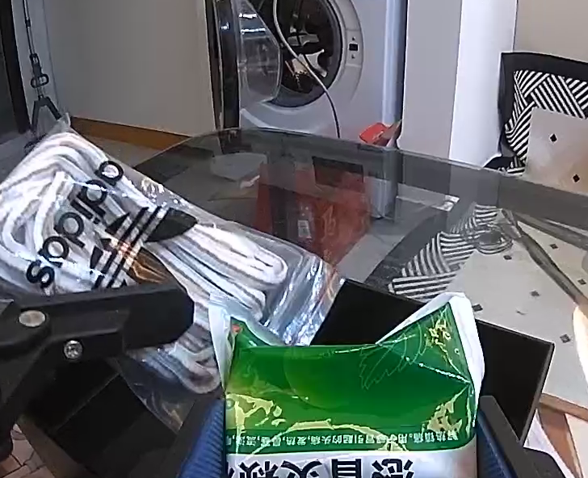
dist the surface at <5, 257> to the surface at <161, 127>	181.6 cm
dist the surface at <243, 69> to the surface at <275, 380>	93.9 cm
dist the surface at <191, 294> to the surface at <388, 184>	36.3 cm
which farther the surface at <191, 294> or the surface at <5, 257>	the surface at <191, 294>
nearer of the surface at <243, 69> and the surface at <275, 380>	the surface at <275, 380>
